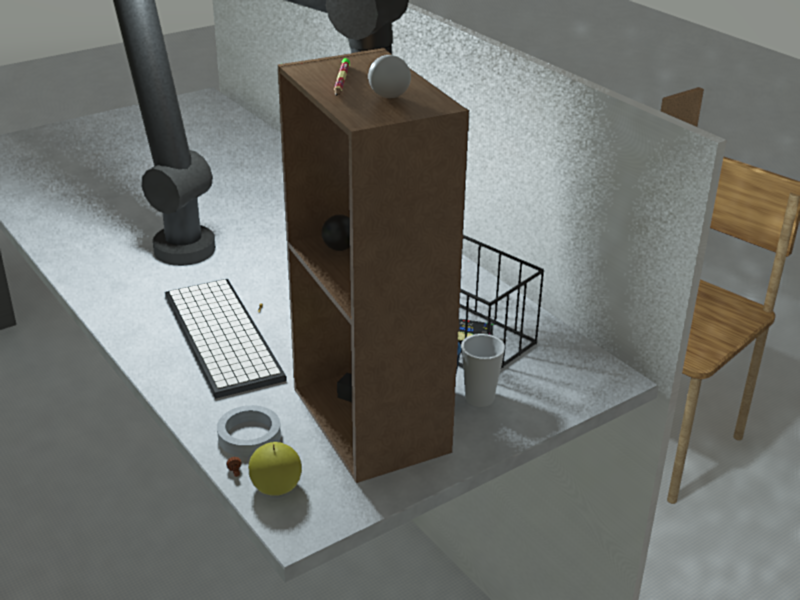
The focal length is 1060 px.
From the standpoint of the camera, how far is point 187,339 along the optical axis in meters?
1.952

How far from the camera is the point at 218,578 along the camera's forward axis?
2713mm

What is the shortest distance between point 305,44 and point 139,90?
645 mm

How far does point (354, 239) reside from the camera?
1.417 m

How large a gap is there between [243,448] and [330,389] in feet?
0.693

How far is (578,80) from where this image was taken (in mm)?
1848

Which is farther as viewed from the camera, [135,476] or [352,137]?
[135,476]

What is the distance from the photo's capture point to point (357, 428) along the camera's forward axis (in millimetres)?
1591

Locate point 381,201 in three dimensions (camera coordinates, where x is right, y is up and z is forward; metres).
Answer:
(-0.024, 0.130, 1.406)

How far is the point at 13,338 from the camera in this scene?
11.834ft

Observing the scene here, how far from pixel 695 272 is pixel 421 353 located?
0.508 metres

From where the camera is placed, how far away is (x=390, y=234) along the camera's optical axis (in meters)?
1.439

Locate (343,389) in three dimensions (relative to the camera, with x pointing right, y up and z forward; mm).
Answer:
(-96, -151, 1798)

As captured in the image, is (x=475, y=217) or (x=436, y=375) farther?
(x=475, y=217)

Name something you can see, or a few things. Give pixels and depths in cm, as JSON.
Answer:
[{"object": "cup", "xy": [481, 368], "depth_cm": 175.9}, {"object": "ball", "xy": [337, 232], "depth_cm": 162.2}]

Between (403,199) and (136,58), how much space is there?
836 mm

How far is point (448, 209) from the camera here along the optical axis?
1.463 meters

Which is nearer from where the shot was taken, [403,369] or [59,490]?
[403,369]
